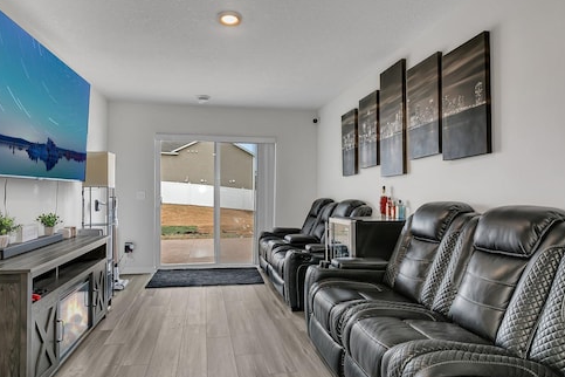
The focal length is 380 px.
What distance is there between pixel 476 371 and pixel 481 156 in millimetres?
1647

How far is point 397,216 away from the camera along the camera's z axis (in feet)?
11.7

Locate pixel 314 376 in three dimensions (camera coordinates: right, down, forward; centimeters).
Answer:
(20, 120, 240)

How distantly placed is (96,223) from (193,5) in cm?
314

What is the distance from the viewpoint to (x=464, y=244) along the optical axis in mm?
2274

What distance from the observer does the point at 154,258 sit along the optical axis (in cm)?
553

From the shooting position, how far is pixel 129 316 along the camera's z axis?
349 centimetres

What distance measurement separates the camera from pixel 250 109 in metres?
5.91

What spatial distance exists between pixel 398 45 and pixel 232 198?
3.43 meters

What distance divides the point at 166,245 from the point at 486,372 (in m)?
5.15

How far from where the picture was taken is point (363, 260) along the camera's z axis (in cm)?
298

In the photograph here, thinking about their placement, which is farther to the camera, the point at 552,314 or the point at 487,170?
the point at 487,170

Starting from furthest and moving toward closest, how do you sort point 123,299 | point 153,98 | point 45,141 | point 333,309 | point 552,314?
point 153,98 > point 123,299 > point 45,141 > point 333,309 > point 552,314

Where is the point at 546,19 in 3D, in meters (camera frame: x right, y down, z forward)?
(1.42, -0.91, 2.12)

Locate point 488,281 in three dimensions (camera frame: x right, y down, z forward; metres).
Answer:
(1.04, 0.48, 1.96)

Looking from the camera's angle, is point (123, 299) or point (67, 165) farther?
point (123, 299)

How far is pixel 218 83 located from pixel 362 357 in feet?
12.0

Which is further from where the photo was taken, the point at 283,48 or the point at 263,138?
the point at 263,138

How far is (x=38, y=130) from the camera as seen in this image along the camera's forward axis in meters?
2.68

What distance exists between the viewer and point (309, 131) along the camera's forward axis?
6152mm

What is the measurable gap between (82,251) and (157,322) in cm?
103

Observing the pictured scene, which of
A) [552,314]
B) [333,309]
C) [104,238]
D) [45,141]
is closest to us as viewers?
[552,314]

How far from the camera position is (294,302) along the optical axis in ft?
12.2
